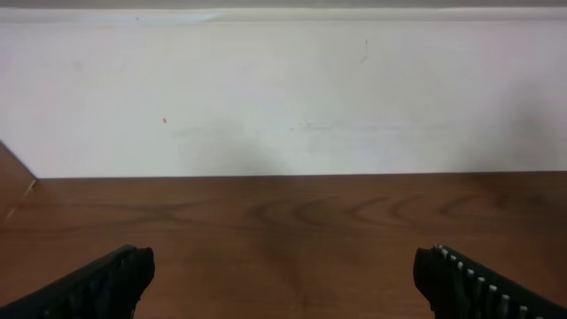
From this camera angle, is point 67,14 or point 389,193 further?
point 389,193

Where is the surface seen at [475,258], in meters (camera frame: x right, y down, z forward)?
(0.362, 0.188, 0.544)

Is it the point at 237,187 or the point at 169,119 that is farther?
the point at 237,187

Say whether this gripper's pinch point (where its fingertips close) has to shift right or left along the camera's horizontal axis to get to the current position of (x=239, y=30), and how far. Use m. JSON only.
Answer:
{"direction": "left", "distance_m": 0.069}

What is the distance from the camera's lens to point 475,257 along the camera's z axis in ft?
1.790

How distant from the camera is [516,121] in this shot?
57.7cm

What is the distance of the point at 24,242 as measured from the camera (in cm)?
56.7

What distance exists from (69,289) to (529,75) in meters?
0.670

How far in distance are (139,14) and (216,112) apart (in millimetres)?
197

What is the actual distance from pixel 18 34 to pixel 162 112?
23.0 cm

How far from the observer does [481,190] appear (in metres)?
0.654

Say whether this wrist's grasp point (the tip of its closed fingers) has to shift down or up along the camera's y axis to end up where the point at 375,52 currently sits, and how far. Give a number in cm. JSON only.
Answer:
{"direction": "up", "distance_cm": 20.8}

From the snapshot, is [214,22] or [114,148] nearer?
[214,22]

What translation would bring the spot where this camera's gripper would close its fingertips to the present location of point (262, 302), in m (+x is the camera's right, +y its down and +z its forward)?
(-0.038, 0.211, 0.396)

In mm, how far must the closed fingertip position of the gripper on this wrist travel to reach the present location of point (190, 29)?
438

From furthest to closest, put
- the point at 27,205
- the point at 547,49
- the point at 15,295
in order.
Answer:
the point at 27,205 → the point at 15,295 → the point at 547,49

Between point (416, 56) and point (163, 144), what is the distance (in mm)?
514

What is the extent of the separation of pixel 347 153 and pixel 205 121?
0.309 m

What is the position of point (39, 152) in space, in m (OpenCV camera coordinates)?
(-0.536, -0.015, 0.619)

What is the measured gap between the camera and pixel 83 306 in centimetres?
6.8

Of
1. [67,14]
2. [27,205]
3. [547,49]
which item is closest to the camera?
[67,14]

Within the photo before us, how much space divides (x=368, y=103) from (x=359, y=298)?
349mm

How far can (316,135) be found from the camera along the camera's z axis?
0.595 metres

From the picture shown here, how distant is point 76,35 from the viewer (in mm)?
438

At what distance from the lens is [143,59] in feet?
1.541

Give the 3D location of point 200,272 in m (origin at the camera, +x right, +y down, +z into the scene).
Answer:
(-0.156, 0.207, 0.528)

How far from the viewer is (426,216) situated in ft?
1.994
